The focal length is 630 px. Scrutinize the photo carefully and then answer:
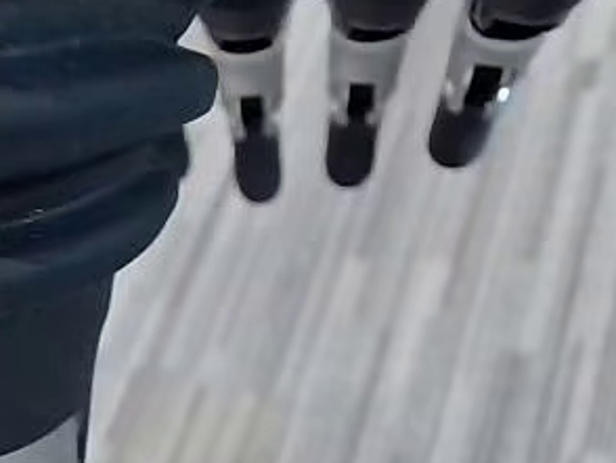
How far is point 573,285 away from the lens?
0.638 metres

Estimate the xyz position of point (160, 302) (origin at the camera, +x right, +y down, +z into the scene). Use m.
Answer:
(-0.228, 0.111, 0.962)

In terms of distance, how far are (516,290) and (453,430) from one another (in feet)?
0.514

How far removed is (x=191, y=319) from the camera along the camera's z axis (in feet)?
2.964

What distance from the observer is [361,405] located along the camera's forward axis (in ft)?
2.278

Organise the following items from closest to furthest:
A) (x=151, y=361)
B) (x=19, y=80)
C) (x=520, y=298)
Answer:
1. (x=19, y=80)
2. (x=520, y=298)
3. (x=151, y=361)

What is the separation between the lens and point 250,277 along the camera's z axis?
0.881 m

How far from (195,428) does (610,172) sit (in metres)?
0.567

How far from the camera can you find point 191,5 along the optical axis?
0.201 ft

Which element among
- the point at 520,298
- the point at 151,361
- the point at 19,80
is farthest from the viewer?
the point at 151,361

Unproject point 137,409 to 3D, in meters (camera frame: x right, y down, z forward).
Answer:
(-0.241, 0.252, 0.877)

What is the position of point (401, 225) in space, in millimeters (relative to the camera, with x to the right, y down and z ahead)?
(114, -7, 783)

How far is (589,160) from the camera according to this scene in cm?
69.6

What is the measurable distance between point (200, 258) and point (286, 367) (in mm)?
263

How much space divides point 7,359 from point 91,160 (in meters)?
0.031

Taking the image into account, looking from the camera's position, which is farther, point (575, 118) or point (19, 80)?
point (575, 118)

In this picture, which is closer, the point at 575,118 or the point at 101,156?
the point at 101,156

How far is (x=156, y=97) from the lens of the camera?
0.061m

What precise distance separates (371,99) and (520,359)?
1.735 feet

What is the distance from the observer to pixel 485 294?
0.682m

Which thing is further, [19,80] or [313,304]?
[313,304]

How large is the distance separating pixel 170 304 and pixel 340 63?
0.834 meters

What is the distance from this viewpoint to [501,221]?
713 mm
